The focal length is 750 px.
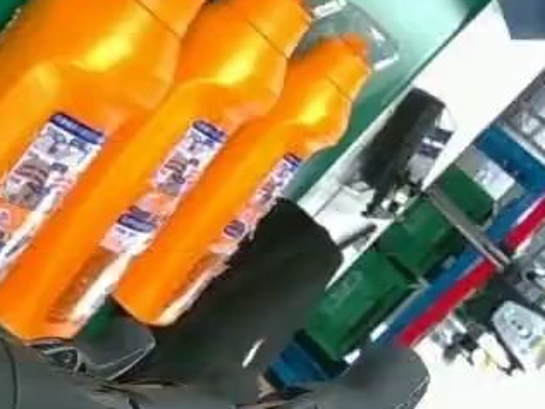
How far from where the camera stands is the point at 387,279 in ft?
8.490

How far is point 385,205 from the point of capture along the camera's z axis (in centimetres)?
94.1

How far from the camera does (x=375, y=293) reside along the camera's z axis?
102.20 inches

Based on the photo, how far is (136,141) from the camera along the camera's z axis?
0.420 metres

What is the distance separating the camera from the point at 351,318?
2.613 meters

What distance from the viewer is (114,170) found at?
1.389ft

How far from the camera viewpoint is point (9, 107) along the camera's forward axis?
32.4 cm
